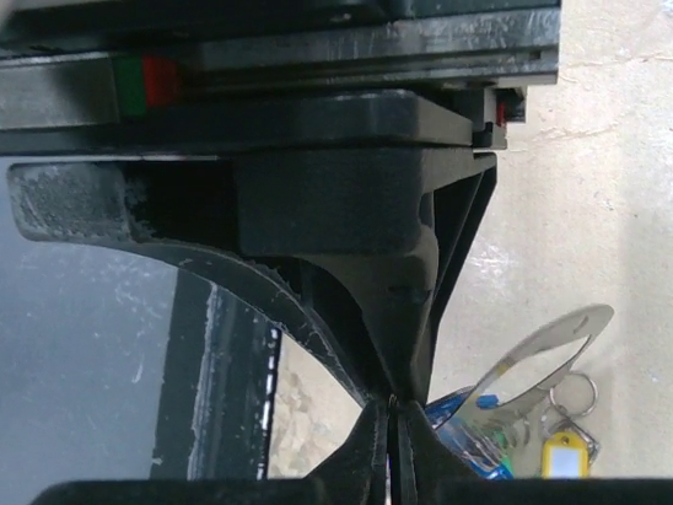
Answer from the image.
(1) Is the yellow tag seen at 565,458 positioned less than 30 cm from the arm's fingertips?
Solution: Yes
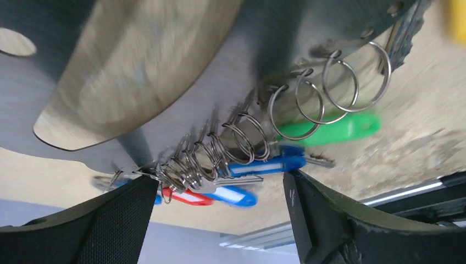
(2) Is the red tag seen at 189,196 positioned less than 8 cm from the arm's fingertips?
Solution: Yes
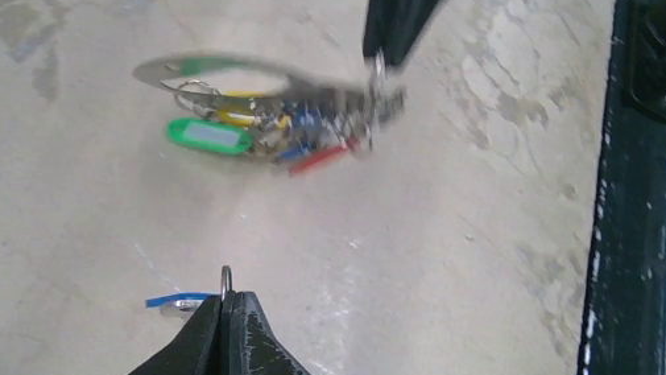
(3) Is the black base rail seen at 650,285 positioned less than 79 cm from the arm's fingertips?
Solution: Yes
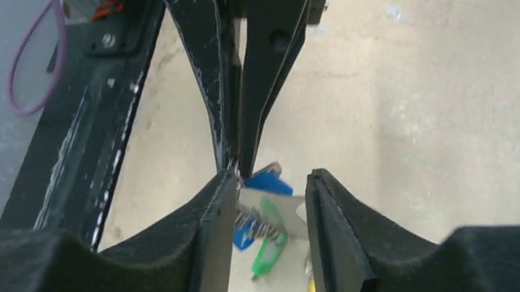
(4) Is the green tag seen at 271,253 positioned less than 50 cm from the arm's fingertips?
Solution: Yes
